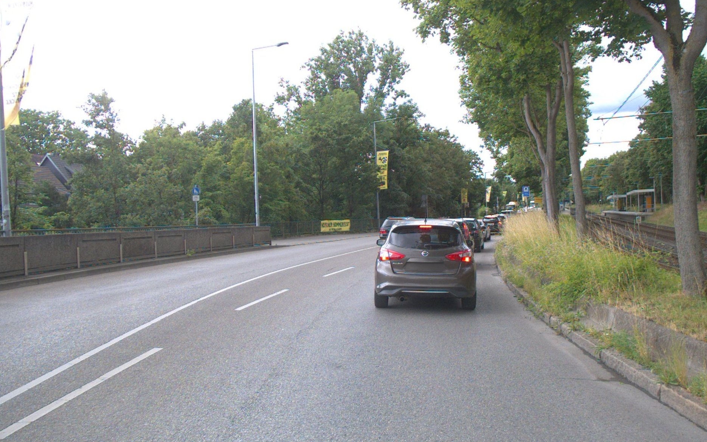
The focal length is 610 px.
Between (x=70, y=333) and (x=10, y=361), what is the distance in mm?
1603

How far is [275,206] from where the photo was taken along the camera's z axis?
4386cm

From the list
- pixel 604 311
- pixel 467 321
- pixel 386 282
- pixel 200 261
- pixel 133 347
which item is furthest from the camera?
pixel 200 261

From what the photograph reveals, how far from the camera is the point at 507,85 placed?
66.8ft

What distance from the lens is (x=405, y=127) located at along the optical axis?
3036 inches

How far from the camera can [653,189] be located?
7561cm

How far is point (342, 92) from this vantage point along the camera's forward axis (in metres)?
63.4

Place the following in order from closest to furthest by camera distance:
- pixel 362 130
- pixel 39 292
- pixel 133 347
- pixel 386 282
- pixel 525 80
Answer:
pixel 133 347, pixel 386 282, pixel 39 292, pixel 525 80, pixel 362 130

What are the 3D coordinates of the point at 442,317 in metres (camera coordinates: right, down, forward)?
(1.41, 1.45, 9.66)

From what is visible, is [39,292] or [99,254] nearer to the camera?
[39,292]

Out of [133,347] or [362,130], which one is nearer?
[133,347]

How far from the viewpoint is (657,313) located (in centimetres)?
722

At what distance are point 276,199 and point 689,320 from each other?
41.1 metres

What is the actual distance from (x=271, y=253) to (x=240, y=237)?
2.85 meters

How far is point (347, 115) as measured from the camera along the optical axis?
57786 millimetres

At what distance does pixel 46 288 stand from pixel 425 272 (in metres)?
8.50

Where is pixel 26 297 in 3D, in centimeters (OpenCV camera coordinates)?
(-623, 140, 1175)

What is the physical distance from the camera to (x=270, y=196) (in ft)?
145

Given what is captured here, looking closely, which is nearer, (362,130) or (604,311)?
(604,311)

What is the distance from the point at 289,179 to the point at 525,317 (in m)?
46.4

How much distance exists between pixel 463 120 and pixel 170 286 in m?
24.5

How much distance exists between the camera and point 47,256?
15212mm

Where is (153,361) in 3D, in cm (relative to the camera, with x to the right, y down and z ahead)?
(-217, 145, 668)
